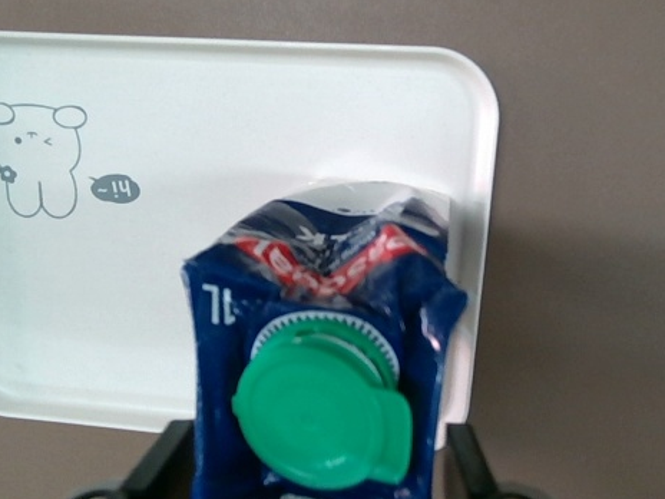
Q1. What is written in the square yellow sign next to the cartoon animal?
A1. It's actually a grey speech bubble rather than a square yellow sign, and it says "hi~".

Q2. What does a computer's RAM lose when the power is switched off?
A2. The data stored in it

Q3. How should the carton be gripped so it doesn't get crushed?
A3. Gently, by its sides

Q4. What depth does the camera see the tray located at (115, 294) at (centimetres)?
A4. around 33.1 cm

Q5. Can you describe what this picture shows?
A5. A dark blue carton with a green cap is held between two black gripper fingers over a white tray with a cartoon animal on it, on a brown surface.

